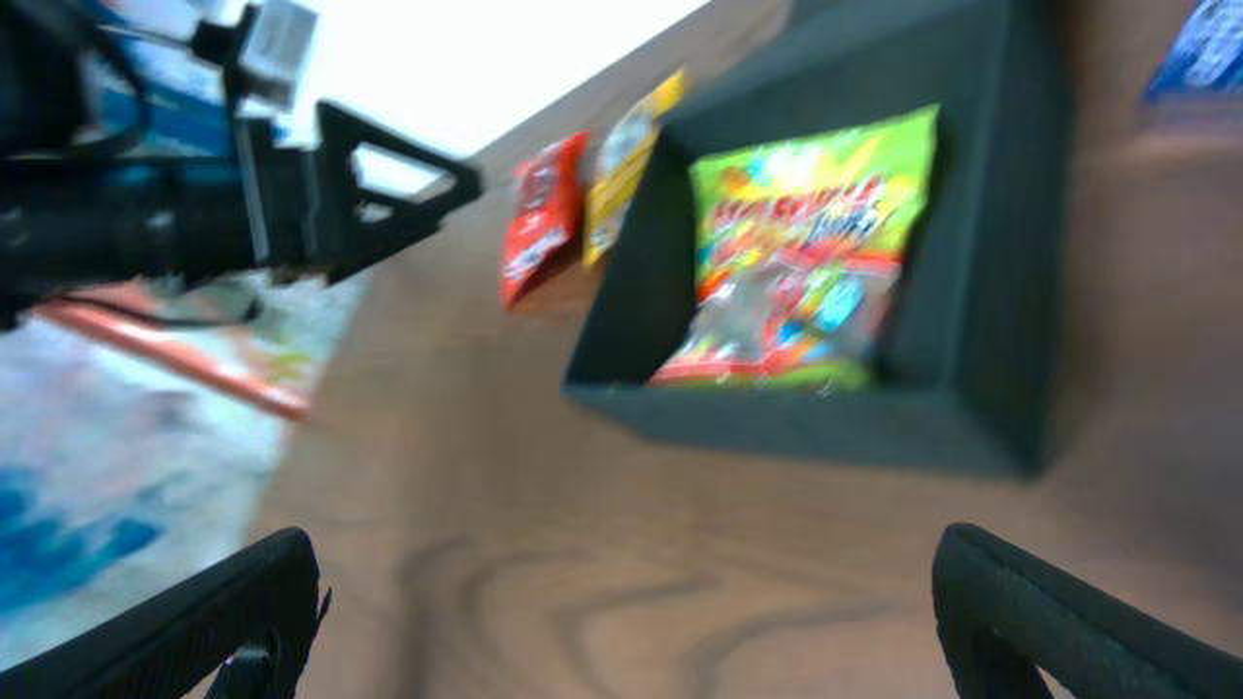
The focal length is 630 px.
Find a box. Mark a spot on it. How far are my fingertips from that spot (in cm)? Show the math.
Where the fingertips would meet: pixel (614, 578), depth ≈ 9.5 cm
Box: pixel (874, 59), depth ≈ 29.1 cm
Ahead = object depth − fingertip depth = 29.1 − 9.5 = 19.6 cm
Right of the fingertips ≈ 12.1 cm
Down from the fingertips ≈ -16.9 cm
Distance = √(ahead² + right² + down²) = √(19.6² + 12.1² + (-16.9)²) = 28.6 cm
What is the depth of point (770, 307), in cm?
31.4
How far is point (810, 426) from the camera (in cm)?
25.2
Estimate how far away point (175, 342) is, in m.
0.838
